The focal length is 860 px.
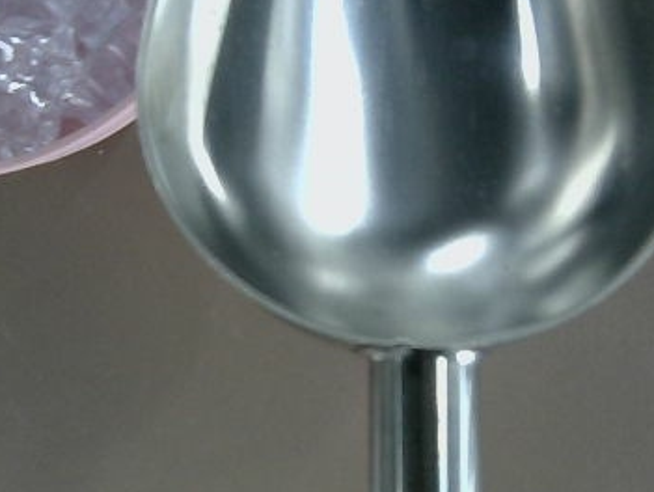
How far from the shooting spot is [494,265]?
134 mm

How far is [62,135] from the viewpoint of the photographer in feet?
0.97

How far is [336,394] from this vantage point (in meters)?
0.35

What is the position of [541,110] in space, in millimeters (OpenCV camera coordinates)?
(34, -21, 136)

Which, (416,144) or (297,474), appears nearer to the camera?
(416,144)

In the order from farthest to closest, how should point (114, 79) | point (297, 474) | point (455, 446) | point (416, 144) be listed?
point (297, 474), point (114, 79), point (416, 144), point (455, 446)

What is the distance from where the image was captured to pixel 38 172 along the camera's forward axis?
361 mm

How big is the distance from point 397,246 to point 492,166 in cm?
1.9

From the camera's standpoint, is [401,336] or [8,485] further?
[8,485]

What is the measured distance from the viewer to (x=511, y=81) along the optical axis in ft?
0.45

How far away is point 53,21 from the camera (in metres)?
0.30

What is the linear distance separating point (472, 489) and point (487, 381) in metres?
0.24

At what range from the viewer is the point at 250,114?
14.1cm

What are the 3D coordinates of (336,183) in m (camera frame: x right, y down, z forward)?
(0.001, -0.010, 0.136)

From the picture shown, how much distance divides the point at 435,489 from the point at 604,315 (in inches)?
10.21

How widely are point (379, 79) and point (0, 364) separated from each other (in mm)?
276

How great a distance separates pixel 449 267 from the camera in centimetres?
13.3

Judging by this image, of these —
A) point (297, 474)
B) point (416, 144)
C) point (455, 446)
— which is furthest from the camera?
point (297, 474)

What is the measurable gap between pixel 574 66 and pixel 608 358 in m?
0.24

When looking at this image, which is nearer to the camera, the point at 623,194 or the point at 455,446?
the point at 455,446

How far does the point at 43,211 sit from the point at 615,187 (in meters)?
0.28

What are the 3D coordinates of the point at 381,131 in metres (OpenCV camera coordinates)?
(0.008, -0.018, 0.136)

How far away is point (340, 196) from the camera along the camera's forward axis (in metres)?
0.14
